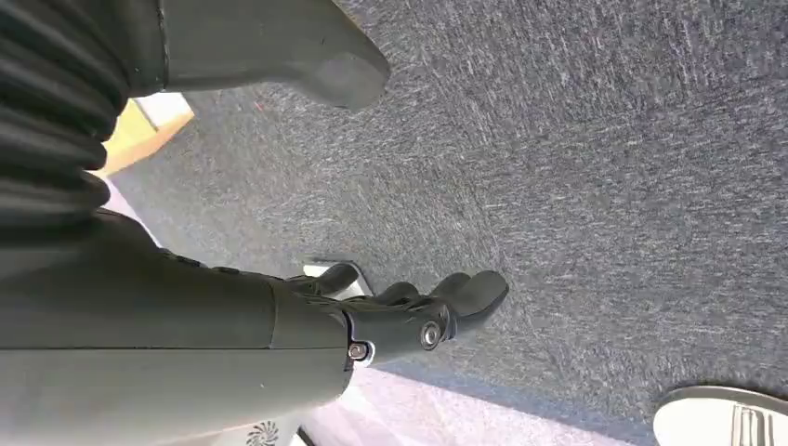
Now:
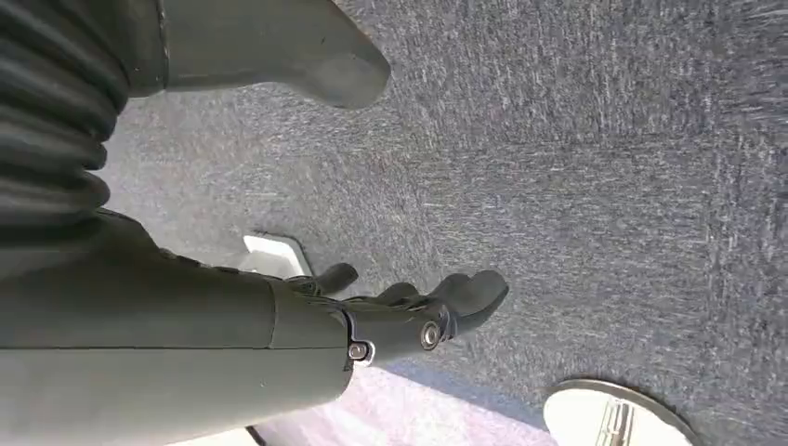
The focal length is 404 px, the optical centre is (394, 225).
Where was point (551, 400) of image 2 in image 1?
[660, 413]
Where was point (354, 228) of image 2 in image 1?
[413, 243]
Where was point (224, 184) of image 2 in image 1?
[279, 217]
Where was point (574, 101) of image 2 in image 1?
[647, 60]
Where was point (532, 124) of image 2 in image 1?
[599, 96]
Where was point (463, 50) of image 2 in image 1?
[509, 31]
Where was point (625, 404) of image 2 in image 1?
[758, 412]
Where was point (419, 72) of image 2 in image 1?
[464, 65]
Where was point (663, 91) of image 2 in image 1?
[762, 24]
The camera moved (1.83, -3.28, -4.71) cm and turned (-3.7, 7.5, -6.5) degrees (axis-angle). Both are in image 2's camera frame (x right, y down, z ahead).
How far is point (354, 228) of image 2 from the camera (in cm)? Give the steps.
In image 1: (413, 243)
Lens distortion: small
Without the rotation = (413, 243) rotated by (3.7, -7.5, 6.5) degrees = (359, 216)
Disparity in y = 216 - 228 = -12 px
Pixels from centre = 216 - 225 = -9 px
Depth = (focal length · move down - pixels from centre · move ahead) / disparity = (404 · (-3.28) - (-9) · (-4.71)) / (-12) = (-1325.12 - 42.39) / (-12) = -1367.51 / (-12) = 114.0 cm
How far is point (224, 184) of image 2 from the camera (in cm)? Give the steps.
In image 1: (279, 217)
Lens distortion: small
Without the rotation = (279, 217) rotated by (3.7, -7.5, 6.5) degrees = (222, 173)
Disparity in y = 173 - 184 = -11 px
Pixels from centre = 173 - 225 = -52 px
Depth = (focal length · move down - pixels from centre · move ahead) / disparity = (404 · (-3.28) - (-52) · (-4.71)) / (-11) = (-1325.12 - 244.92) / (-11) = -1570.04 / (-11) = 142.7 cm
